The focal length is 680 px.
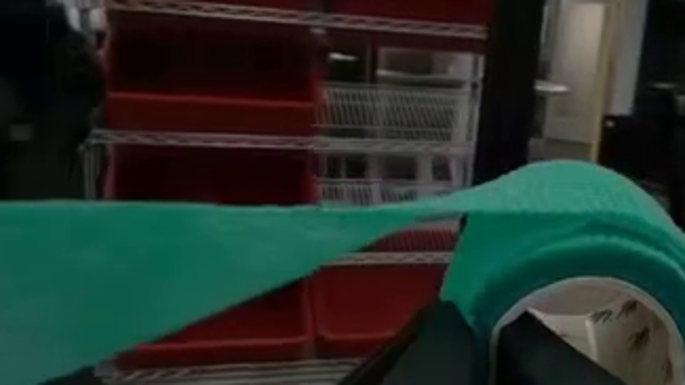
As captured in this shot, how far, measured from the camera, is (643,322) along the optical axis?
104 mm

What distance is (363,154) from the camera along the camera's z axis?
210.5 cm

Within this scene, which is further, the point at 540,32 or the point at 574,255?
the point at 540,32

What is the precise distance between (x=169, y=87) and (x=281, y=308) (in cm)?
71.4

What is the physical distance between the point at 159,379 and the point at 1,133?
1.754 m

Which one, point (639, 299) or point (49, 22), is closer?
point (639, 299)

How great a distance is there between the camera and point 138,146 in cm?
190.8

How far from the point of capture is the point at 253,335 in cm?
196.0

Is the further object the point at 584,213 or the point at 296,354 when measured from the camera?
the point at 296,354

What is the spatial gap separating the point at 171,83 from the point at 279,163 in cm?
35.6

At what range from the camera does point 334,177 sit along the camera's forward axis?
2086mm

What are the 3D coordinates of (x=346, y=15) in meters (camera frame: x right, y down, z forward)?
(0.017, -0.475, 1.870)

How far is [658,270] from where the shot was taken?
98 millimetres

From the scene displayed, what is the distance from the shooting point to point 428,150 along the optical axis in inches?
88.27

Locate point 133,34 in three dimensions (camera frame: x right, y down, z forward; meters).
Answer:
(-0.539, -0.412, 1.879)

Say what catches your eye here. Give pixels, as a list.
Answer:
- flat strip [60, 301]

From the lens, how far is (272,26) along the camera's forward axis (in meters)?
1.859

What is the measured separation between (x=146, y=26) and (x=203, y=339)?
852mm
